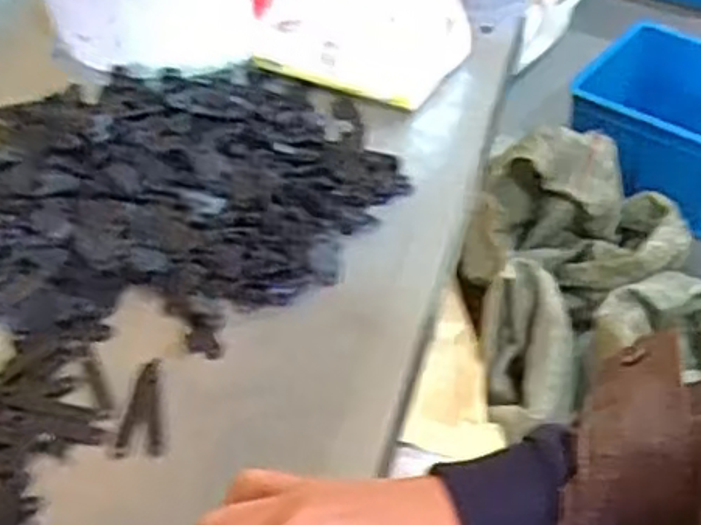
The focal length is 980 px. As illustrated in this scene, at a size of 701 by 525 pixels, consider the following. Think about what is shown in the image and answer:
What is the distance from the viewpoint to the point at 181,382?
19.34 inches

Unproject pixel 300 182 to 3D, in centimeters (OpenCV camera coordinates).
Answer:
(-2.7, -4.6, 57.9)

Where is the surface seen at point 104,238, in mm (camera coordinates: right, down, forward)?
(-126, -13, 553)

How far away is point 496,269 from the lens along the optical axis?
1442mm

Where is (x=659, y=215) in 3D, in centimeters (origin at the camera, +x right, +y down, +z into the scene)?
(49.8, -7.7, 152.8)

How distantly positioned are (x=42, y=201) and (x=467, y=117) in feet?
0.842

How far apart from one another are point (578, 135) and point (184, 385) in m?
1.133

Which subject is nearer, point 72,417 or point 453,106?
point 72,417

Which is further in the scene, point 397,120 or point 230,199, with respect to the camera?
point 397,120

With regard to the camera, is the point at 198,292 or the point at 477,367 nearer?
the point at 198,292

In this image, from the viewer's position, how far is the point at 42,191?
1.926 feet

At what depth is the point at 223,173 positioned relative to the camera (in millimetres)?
585

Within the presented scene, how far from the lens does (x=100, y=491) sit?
454 millimetres

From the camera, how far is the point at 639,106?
5.552ft

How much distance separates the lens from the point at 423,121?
0.632 meters

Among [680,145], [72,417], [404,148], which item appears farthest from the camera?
[680,145]

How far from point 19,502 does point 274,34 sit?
1.128 feet

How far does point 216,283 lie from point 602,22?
1811mm

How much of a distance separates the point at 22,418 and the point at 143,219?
127 millimetres

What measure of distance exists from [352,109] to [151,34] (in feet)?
0.444

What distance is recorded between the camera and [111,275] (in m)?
0.538

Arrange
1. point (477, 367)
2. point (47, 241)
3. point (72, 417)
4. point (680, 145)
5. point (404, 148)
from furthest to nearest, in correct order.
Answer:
point (680, 145)
point (477, 367)
point (404, 148)
point (47, 241)
point (72, 417)

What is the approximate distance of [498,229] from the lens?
150.1 centimetres
